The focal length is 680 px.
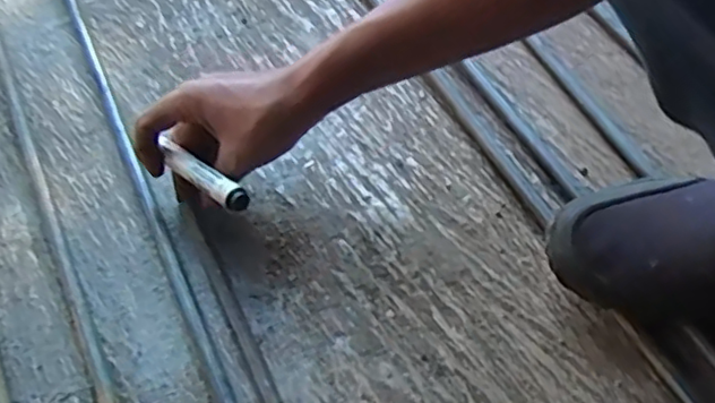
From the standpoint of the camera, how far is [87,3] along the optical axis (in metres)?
0.68

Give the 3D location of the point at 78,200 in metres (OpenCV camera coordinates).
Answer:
(-0.216, 0.000, 0.528)

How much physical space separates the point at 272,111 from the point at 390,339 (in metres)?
0.17

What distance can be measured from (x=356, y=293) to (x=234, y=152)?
5.04 inches

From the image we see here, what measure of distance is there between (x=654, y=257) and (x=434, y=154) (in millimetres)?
194

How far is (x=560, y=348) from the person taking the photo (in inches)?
17.59

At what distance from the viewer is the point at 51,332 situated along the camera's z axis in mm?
459

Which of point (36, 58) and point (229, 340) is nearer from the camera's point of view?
point (229, 340)

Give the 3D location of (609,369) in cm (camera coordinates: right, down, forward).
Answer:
(16.2, 10.8, 43.9)

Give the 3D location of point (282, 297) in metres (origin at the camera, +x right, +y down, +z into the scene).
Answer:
(-0.052, 0.067, 0.474)

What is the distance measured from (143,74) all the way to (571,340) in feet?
1.40

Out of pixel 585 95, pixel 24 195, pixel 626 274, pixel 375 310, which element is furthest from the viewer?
pixel 585 95

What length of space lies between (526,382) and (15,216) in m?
0.39

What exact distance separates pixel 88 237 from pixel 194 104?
0.449 feet

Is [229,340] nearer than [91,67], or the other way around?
[229,340]

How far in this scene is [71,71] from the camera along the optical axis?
617 millimetres

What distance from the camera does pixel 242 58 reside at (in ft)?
2.08

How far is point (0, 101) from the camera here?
1.942ft

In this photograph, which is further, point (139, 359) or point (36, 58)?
point (36, 58)

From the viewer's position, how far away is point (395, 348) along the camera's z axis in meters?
0.45

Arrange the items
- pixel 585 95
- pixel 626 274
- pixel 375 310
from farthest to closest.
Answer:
pixel 585 95
pixel 375 310
pixel 626 274

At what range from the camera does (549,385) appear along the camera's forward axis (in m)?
0.43

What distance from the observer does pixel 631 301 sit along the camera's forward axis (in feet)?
1.40
